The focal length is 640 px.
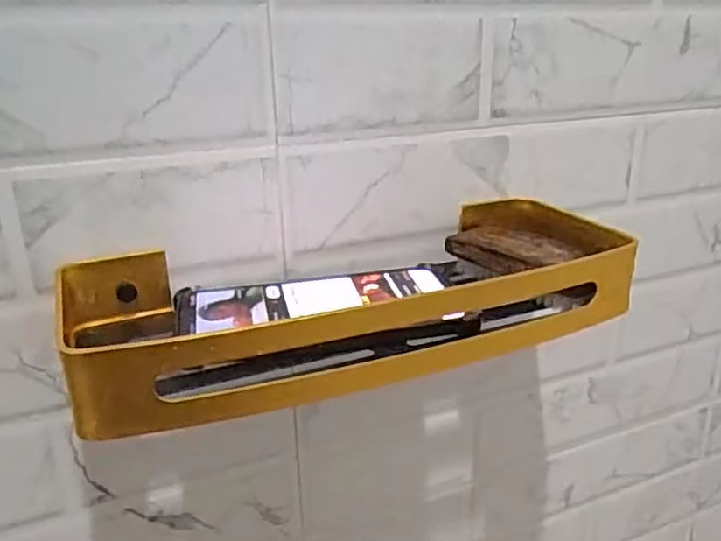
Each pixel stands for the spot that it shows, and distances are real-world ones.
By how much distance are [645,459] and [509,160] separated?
14.48 inches

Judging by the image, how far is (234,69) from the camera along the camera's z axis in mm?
365

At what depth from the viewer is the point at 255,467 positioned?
450mm

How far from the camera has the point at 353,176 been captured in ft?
1.361

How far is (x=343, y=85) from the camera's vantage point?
39.3 cm

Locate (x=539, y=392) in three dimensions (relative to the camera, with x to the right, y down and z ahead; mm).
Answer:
(155, 106, 550)

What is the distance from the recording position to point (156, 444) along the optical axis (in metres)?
0.412

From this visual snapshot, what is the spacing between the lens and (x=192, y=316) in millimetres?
360

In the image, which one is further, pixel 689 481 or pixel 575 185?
pixel 689 481

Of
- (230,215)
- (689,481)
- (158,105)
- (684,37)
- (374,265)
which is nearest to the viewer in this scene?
(158,105)

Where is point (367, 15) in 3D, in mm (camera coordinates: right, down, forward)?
(5, -154, 385)

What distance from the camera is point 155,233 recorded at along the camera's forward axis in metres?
0.375

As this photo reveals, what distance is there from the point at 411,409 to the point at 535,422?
0.130 metres

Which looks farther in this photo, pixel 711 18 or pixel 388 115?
pixel 711 18

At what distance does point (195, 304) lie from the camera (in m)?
0.374

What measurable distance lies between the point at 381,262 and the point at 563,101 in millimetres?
180

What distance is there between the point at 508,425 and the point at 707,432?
273 mm

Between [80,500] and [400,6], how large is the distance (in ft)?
1.218

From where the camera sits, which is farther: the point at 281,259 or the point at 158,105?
the point at 281,259

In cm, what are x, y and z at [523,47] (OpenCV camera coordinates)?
(11.2, -15.3, 43.8)

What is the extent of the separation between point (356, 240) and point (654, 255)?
28.7cm

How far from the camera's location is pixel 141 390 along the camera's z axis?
10.77 inches

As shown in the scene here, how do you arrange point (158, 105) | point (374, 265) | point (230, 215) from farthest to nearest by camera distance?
point (374, 265) → point (230, 215) → point (158, 105)
